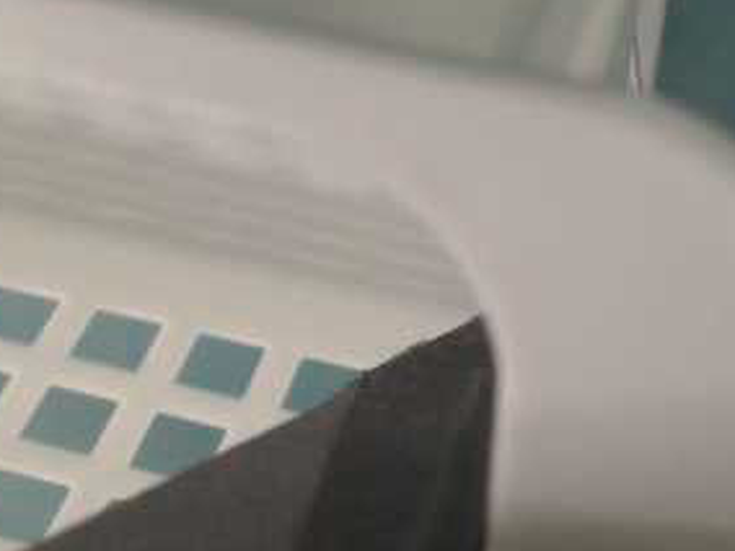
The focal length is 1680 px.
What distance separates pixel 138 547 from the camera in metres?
0.096

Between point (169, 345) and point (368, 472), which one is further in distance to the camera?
point (169, 345)

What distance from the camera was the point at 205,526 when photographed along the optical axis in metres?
0.099

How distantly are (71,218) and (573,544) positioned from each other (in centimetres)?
16.7

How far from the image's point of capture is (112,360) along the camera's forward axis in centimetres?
25.9

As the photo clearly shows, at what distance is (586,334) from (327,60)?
2.1cm

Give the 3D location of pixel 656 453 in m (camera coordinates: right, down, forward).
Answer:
(0.017, 0.010, 0.097)

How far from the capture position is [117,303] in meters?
0.256

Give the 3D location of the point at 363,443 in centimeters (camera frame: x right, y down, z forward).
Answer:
(0.0, 1.1, 11.0)

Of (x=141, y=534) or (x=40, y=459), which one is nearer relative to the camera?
(x=141, y=534)

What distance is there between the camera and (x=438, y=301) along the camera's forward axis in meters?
0.242

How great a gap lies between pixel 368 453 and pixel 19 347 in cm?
15.5

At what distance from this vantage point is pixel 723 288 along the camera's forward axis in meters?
0.089

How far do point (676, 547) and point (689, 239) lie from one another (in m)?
0.022

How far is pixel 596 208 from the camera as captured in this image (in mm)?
89

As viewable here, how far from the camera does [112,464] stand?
23.9cm

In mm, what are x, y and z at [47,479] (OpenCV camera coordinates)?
(-45, 29, 241)

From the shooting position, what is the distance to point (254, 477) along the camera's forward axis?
10.6 centimetres

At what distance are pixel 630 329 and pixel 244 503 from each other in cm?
2.6

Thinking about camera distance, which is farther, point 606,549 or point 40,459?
point 40,459
